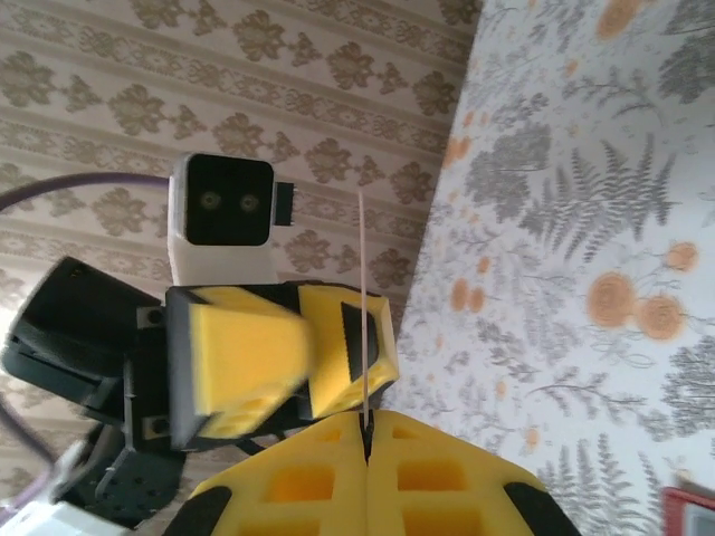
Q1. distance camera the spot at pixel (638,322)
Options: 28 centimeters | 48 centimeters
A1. 28 centimeters

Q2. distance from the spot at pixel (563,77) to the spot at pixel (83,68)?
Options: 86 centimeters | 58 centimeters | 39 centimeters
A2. 58 centimeters

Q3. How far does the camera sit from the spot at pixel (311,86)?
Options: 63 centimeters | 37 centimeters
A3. 63 centimeters

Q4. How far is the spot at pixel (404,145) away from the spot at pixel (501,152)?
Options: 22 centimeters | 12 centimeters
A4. 22 centimeters

